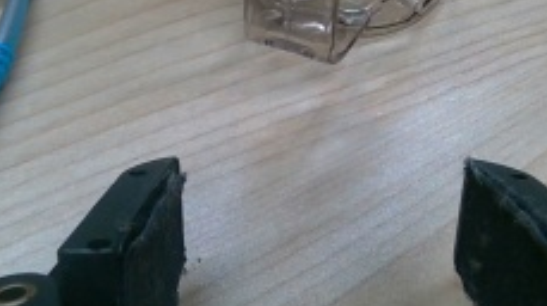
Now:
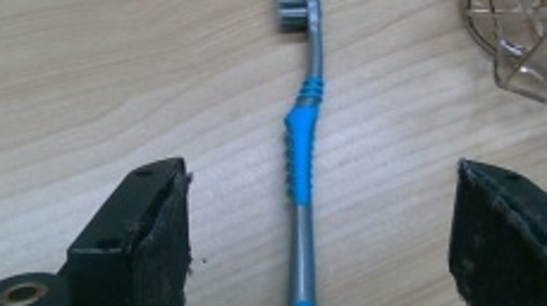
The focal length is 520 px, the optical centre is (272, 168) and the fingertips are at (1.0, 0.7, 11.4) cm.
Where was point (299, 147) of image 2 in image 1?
out of view
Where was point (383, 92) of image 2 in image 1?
[110, 62]
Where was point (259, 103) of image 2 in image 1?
out of view
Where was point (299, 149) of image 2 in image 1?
out of view
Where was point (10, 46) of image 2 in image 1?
out of view
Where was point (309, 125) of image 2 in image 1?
out of view
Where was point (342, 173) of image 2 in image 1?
[23, 172]
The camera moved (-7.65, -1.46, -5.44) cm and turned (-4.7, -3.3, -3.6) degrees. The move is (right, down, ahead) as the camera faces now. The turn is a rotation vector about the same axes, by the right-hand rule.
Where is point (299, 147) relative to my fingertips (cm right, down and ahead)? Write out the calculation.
Match in image 1: out of view, so can't triangulate
Depth ≈ 17.2 cm
Right of the camera = (x − centre x) × depth ÷ focal length = (299 − 272) × 17.2 ÷ 520 = 0.9 cm
Down from the camera = (y − centre y) × depth ÷ focal length = (147 − 168) × 17.2 ÷ 520 = -0.7 cm
Offset = (right, down, depth) − fingertips = (0.9, -0.7, 17.2) − (1.0, 0.7, 11.4) = (-0.1, -1.4, 5.8) cm
Between the fingers? no
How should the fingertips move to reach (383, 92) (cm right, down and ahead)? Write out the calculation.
Match in image 1: (110, 62)
Lens distortion: small
Corrected for the turn = (110, 62) rotated by (4.7, 3.3, 3.6) degrees = (148, 10)
Disparity in x = 148 − 383 = -235 px
Pixels from centre = 148 − 272 = -124 px
Depth = (focal length × move right − pixels from centre × move ahead) ÷ disparity = (520 × (-7.65) − (-124) × (-5.44)) ÷ (-235) = (-3978 − 674.56) ÷ (-235) = -4652.56 ÷ (-235) = 19.8 cm
Right of the camera = (x − centre x) × depth ÷ focal length = (383 − 272) × 19.8 ÷ 520 = 4.2 cm
Down from the camera = (y − centre y) × depth ÷ focal length = (92 − 168) × 19.8 ÷ 520 = -2.9 cm
Offset = (right, down, depth) − fingertips = (4.2, -2.9, 19.8) − (1.0, 0.7, 11.4) = (3.2, -3.6, 8.4) cm
Between the fingers? no
